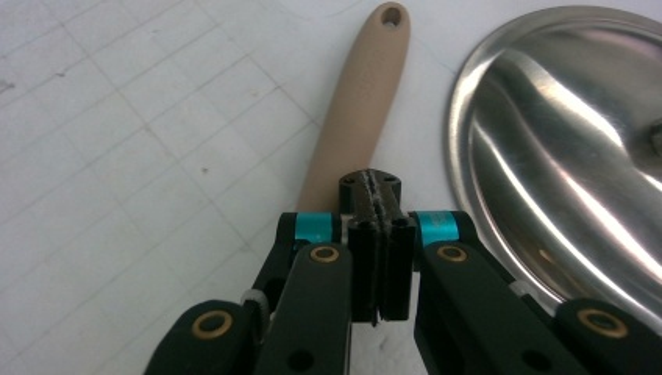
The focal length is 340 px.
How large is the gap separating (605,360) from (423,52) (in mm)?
126

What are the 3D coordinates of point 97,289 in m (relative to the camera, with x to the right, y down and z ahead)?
(-0.075, 0.033, 0.108)

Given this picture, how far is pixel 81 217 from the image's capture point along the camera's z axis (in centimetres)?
11.4

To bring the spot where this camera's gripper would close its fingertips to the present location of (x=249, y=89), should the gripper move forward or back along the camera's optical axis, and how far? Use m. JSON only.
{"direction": "forward", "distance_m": 0.020}

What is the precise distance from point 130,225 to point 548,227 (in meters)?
0.145

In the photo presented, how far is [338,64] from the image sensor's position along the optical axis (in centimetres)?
13.8

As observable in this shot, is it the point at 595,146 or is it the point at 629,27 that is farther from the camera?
the point at 629,27

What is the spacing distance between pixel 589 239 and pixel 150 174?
0.156 m

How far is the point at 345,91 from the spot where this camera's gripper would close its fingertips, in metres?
0.044

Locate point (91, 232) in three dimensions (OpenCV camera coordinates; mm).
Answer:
(-80, 15, 113)

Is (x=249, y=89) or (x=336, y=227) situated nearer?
(x=336, y=227)

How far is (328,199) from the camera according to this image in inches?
4.12

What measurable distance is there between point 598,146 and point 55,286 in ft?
0.640

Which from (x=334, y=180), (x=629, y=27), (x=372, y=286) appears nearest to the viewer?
(x=372, y=286)

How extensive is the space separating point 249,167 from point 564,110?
12.3 centimetres

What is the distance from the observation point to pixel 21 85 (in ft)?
0.414

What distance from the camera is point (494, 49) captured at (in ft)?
0.467

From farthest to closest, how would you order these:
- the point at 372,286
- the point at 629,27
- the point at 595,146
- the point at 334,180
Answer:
the point at 629,27 > the point at 595,146 > the point at 334,180 > the point at 372,286

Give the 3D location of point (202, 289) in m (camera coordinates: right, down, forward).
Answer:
(-0.042, 0.034, 0.110)

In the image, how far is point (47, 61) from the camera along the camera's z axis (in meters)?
0.130

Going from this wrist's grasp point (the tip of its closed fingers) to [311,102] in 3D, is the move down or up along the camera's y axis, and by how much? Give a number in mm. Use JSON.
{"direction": "up", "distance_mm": 39}

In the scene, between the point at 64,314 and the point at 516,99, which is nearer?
the point at 64,314

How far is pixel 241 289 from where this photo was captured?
0.111 metres

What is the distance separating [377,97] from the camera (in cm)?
12.4

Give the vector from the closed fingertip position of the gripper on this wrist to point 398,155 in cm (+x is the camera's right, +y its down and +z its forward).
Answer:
(1.7, -1.8, 1.6)

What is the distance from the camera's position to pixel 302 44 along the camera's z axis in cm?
14.0

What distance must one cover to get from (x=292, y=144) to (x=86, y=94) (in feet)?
0.263
